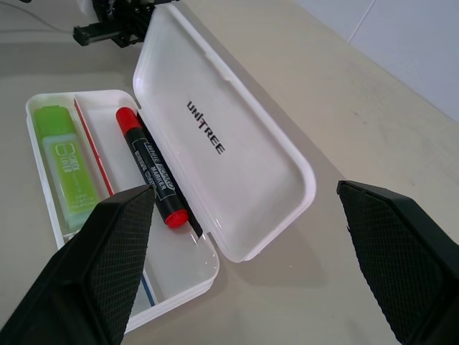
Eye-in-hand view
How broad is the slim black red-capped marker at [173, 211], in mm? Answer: 17 millimetres.
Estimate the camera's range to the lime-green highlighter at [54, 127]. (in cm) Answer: 21.1 centimetres.
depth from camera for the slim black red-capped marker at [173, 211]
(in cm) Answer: 19.5 centimetres.
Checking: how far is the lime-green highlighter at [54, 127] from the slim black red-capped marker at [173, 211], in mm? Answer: 112 millimetres.
